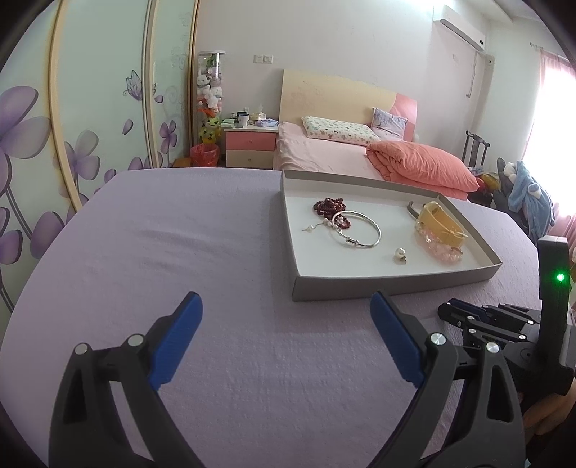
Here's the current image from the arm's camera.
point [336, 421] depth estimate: 11.3 cm
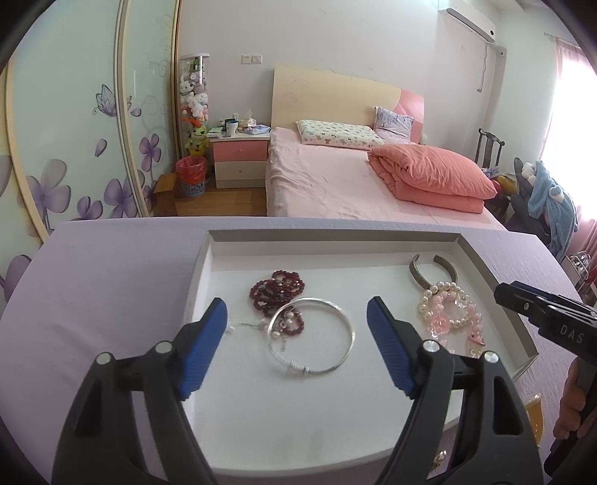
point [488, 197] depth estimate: 98.8 cm
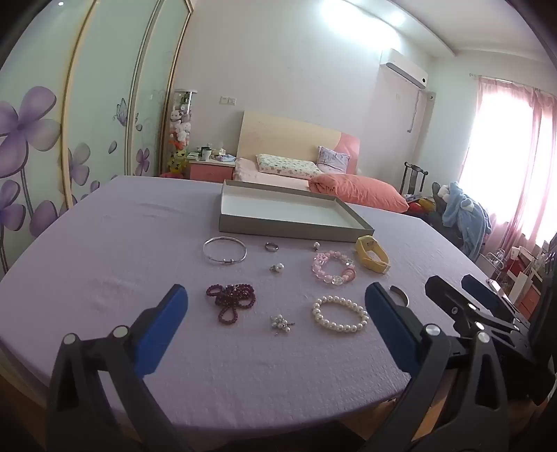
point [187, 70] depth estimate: 170.4 cm
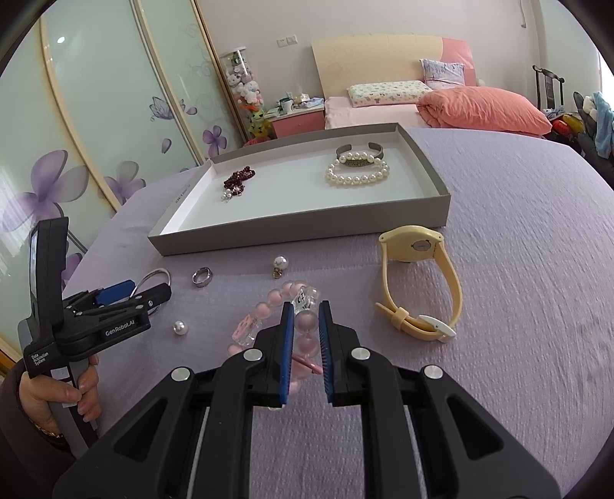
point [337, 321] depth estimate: 15.8 cm
